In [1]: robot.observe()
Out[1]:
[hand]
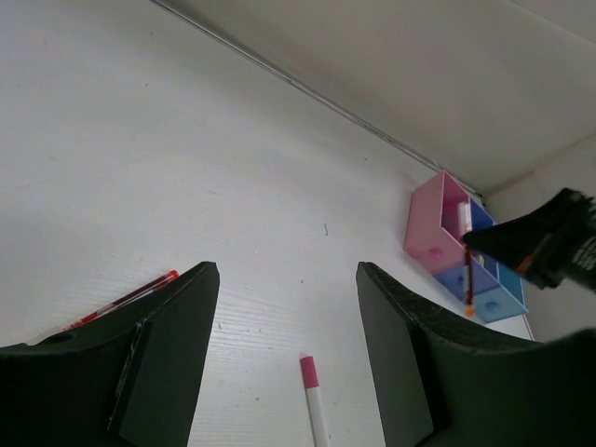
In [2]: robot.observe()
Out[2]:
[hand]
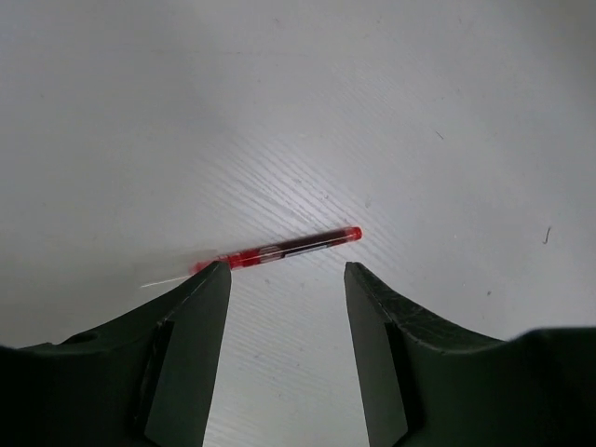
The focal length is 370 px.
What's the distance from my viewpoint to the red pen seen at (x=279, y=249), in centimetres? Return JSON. {"result_cm": 22.3}
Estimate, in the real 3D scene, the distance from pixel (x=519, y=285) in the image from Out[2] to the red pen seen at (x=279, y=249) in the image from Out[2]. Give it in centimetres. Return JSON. {"result_cm": 24.3}
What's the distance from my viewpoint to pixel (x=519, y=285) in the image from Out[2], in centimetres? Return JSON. {"result_cm": 33.2}
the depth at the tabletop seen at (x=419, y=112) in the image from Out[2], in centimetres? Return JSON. {"result_cm": 27.8}
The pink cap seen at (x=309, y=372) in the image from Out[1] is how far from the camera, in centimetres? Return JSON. {"result_cm": 36.6}
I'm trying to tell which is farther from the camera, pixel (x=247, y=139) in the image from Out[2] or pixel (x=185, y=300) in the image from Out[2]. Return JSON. {"result": "pixel (x=247, y=139) in the image from Out[2]"}
